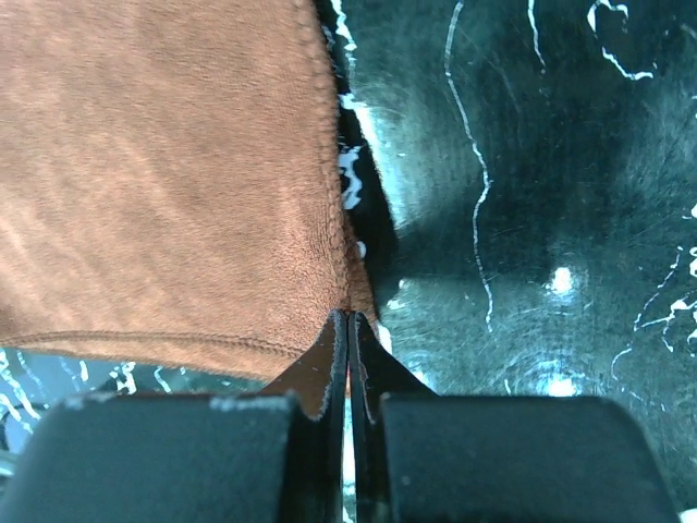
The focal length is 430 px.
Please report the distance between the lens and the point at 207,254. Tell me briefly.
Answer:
18.1 centimeters or so.
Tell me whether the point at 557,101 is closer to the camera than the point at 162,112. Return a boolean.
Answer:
True
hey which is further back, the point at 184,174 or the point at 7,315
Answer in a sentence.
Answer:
The point at 7,315 is the more distant one.
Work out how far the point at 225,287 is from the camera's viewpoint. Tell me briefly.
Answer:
Depth: 18.7 centimeters.
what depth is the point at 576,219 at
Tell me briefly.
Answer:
Around 12.8 centimeters.
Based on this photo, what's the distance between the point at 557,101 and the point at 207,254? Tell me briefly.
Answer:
Straight line: 14.1 centimeters.
